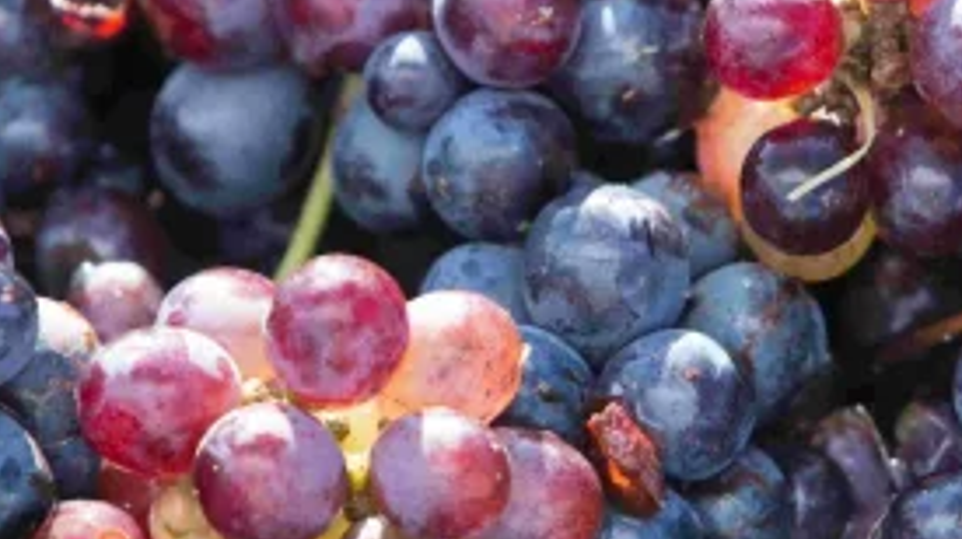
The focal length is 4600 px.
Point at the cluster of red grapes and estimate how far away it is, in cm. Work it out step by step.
Location: (334, 439)
Endpoints: (82, 390), (599, 495)
Span in pixels = √((599 - 82)² + (495 - 390)²) = 528 px
Physical span ≈ 4.7 cm
Distance = focal length × physical span / span in pixels = 4600 × 4.7 / 528 = 40.9 cm
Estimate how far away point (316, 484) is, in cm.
40.7
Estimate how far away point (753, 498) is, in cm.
42.9
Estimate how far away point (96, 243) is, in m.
0.458
